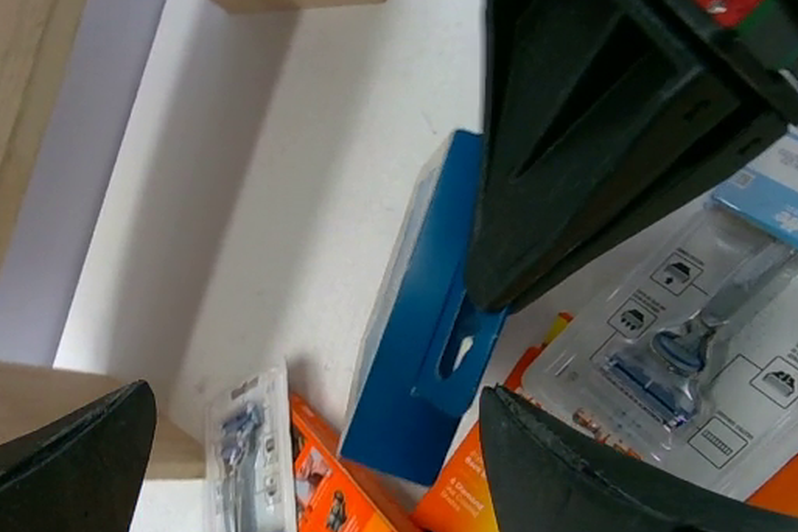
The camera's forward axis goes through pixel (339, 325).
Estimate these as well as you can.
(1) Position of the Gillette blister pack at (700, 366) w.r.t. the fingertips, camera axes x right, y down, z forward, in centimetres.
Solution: (15.7, 0.0, 10.5)
